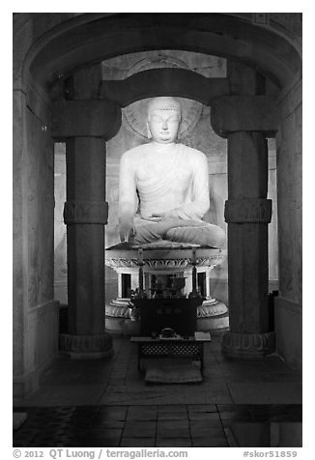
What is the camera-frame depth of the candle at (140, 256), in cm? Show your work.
Edge pixels: (140, 247), (140, 264)
Real size across the view ≈ 20.5 cm
Size in pixels = 264 − 247 = 17 px
Focal length ≈ 640 px
Depth = focal length × real size / size in pixels = 640 × 20.5 / 17 = 771.8 cm
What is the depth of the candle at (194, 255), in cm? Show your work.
Edge pixels: (195, 247), (193, 265)
Real size across the view ≈ 22.6 cm
Size in pixels = √((195 − 193)² + (265 − 247)²) = 18 px
Depth = focal length × real size / size in pixels = 640 × 22.6 / 18 = 803.6 cm
